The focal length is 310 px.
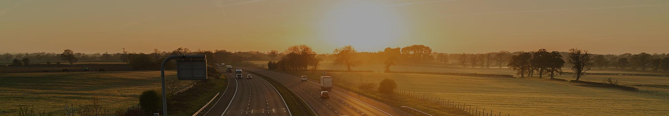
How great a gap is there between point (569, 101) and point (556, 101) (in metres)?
3.31

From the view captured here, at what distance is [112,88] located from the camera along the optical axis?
226 ft

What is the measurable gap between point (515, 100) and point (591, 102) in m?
12.7

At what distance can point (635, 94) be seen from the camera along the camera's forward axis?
67000 millimetres

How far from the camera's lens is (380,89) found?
214 ft

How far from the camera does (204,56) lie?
18.8m

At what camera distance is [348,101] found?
174 feet

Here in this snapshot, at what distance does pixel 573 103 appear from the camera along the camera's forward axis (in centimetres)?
5450

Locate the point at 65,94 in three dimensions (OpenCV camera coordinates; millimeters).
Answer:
(-49022, 6600, 56625)

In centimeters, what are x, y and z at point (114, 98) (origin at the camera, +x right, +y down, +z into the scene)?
(-3743, 689, 5297)

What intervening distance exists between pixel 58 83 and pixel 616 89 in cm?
13512

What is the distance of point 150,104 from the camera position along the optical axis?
126 feet

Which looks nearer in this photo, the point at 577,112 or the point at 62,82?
the point at 577,112

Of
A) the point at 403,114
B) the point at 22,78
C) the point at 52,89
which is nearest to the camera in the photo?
the point at 403,114

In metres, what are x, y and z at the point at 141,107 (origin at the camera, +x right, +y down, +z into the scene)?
(-23.74, 6.10, 38.34)

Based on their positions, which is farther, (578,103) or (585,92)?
(585,92)

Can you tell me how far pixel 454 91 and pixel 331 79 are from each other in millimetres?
29119

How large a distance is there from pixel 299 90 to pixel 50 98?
43.3m

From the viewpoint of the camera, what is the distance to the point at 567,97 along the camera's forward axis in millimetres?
62969

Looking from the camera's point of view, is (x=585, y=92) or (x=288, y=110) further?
(x=585, y=92)

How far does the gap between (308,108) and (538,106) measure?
3699 centimetres

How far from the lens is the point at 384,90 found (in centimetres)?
6406

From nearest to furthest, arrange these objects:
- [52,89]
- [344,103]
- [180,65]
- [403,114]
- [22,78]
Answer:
1. [180,65]
2. [403,114]
3. [344,103]
4. [52,89]
5. [22,78]
